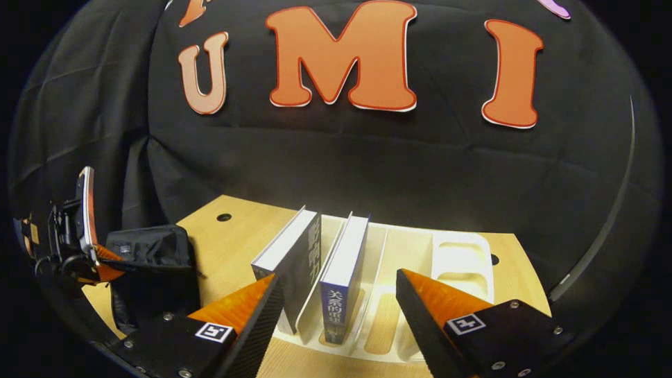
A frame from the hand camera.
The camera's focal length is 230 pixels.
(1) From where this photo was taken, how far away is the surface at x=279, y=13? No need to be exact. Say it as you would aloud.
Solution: thirty-nine centimetres
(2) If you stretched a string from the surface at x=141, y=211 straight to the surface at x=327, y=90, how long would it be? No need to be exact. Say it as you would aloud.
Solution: one hundred one centimetres
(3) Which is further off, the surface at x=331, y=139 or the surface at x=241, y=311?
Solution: the surface at x=331, y=139
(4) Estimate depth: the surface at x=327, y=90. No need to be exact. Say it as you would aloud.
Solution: forty-eight centimetres
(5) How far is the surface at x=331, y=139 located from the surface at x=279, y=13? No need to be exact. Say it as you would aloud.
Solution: forty-three centimetres
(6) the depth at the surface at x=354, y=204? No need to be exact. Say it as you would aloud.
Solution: sixty-six centimetres
